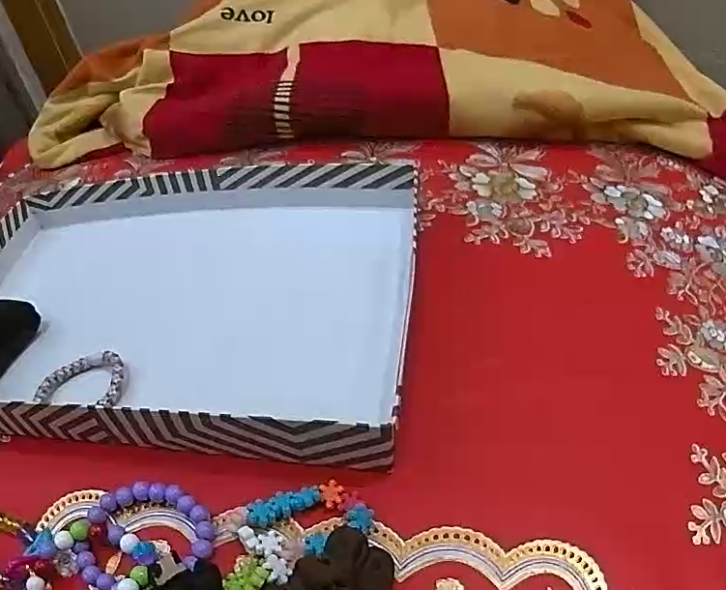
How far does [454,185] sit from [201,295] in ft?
0.70

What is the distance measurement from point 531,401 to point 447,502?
0.248 ft

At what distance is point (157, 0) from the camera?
816 mm

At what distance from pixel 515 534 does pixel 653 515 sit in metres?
0.07

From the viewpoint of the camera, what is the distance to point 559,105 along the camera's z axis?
0.48 m

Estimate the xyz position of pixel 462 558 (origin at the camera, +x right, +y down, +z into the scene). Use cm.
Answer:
(4.6, 10.9, 23.6)

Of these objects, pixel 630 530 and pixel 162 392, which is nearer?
pixel 630 530

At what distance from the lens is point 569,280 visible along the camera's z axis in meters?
0.37

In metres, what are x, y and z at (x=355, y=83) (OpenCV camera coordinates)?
(0.002, -0.186, 0.502)

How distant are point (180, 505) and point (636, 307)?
0.962ft

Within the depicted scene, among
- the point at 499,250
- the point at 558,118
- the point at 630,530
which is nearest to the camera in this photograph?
the point at 630,530

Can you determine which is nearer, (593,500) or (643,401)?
(593,500)

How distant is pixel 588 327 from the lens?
0.34m

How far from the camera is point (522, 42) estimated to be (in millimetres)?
526

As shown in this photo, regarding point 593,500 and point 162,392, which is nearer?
point 593,500

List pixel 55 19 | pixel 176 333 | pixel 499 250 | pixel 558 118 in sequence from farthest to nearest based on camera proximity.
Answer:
pixel 55 19 > pixel 558 118 > pixel 499 250 > pixel 176 333

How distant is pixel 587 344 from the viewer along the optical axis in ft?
1.08

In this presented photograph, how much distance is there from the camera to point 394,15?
549 millimetres

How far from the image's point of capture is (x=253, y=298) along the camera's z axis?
369 mm

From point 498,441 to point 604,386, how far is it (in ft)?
0.24

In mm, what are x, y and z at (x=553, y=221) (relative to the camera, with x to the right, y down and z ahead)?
(139, -59, 421)

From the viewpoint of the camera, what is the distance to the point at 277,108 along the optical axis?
0.50 m

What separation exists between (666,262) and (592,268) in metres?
0.06
